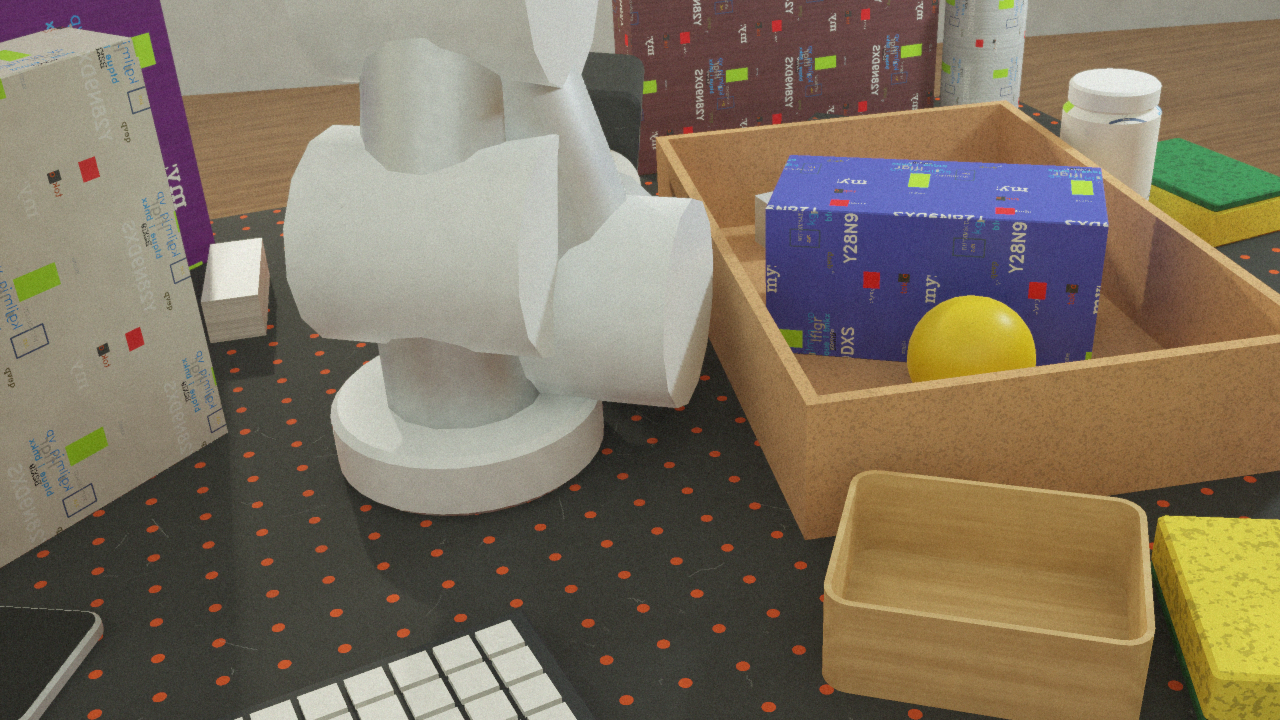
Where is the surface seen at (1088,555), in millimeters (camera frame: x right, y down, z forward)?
(199, 87, 577)

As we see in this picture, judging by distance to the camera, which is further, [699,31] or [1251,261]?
[699,31]

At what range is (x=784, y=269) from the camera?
752 millimetres

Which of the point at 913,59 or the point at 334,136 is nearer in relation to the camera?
the point at 334,136

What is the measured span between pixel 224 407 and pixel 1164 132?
2544 millimetres

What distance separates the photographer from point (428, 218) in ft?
1.966

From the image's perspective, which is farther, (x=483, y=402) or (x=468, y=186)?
(x=483, y=402)

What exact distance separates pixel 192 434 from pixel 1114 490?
48.6 cm

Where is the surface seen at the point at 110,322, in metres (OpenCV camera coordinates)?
(-0.266, -0.019, 0.653)

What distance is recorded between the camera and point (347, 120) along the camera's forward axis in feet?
10.485

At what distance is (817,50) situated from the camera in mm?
1054

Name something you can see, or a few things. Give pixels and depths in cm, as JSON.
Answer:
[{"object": "tray", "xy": [989, 578], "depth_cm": 58.5}, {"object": "box", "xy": [931, 250], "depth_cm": 72.3}]

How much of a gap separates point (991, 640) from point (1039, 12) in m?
3.329

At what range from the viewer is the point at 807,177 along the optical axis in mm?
774

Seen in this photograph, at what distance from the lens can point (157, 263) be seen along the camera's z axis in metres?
0.669

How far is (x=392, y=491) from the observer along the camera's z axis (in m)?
0.650

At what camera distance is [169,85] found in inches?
34.91

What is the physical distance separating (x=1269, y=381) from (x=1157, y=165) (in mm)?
350
